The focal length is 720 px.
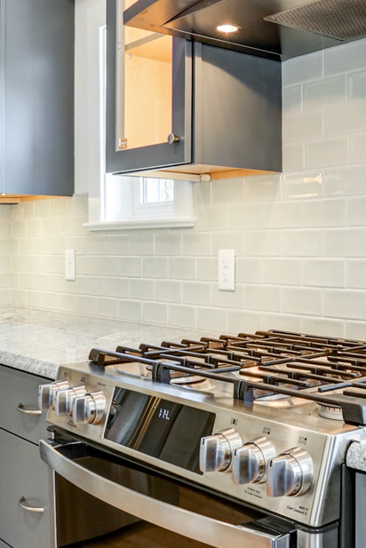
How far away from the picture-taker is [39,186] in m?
2.99

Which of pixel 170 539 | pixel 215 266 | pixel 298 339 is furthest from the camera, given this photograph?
pixel 215 266

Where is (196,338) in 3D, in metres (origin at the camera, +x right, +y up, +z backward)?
(0.05, -0.19, -2.12)

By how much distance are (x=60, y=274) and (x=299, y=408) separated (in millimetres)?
2155

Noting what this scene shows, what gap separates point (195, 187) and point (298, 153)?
0.49 m

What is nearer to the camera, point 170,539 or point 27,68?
point 170,539

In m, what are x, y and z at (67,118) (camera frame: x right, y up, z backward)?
(-0.47, 0.64, -3.07)

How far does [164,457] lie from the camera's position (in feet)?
4.02

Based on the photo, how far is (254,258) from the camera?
6.96 feet

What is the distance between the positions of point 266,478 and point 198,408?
20 cm

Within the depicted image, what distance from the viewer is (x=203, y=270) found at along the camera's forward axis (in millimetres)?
2326

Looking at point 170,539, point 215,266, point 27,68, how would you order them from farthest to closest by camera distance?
point 27,68 → point 215,266 → point 170,539

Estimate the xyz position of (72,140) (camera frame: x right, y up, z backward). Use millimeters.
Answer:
(-445, 552, -3073)

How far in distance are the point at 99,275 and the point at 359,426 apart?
6.51 ft

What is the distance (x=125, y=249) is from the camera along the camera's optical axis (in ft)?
8.92

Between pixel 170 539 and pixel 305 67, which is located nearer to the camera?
pixel 170 539

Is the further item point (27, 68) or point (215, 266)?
point (27, 68)

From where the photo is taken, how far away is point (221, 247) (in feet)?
7.40

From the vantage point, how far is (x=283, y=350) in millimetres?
1575

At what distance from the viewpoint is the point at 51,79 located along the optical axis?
119 inches

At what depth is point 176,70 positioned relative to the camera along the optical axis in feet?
6.11

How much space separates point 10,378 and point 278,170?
92 cm

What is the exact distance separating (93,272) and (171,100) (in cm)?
114
